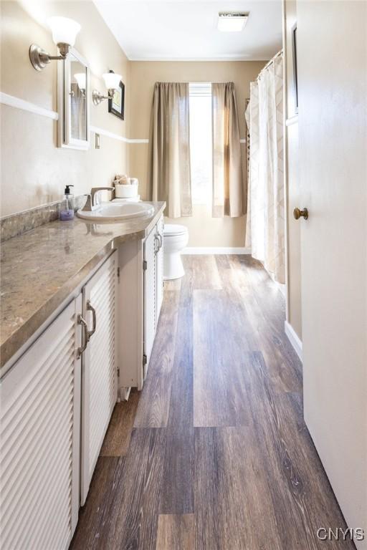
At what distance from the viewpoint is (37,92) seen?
176 cm

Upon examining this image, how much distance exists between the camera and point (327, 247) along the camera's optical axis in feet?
4.02

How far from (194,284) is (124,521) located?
8.50ft

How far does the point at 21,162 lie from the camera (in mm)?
1632

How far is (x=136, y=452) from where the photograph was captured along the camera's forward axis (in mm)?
1444

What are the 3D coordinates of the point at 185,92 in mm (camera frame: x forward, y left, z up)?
(4383, -21, 2175)

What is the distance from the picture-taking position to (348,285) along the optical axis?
1.04m

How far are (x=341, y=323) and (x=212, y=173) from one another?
3.73 meters

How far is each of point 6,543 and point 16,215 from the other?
125 cm

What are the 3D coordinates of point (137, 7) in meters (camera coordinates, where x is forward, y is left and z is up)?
(3.00, 0.37, 2.19)

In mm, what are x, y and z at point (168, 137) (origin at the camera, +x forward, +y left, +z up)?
(4457, 187, 1673)

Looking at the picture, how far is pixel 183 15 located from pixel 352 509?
11.8 feet

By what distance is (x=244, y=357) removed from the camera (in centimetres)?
220

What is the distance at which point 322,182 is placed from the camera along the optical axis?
4.11ft

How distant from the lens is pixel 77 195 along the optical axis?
7.88 ft

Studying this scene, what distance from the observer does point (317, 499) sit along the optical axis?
122cm

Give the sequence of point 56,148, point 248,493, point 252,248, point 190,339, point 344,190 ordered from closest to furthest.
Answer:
point 344,190, point 248,493, point 56,148, point 190,339, point 252,248

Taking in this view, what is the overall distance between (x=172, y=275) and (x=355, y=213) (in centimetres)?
284

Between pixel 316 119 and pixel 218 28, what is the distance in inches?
107

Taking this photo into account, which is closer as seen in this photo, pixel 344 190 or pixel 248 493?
pixel 344 190

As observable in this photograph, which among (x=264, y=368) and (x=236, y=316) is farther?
(x=236, y=316)

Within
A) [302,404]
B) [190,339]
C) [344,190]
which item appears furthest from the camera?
[190,339]

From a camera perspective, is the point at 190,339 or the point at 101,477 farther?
the point at 190,339
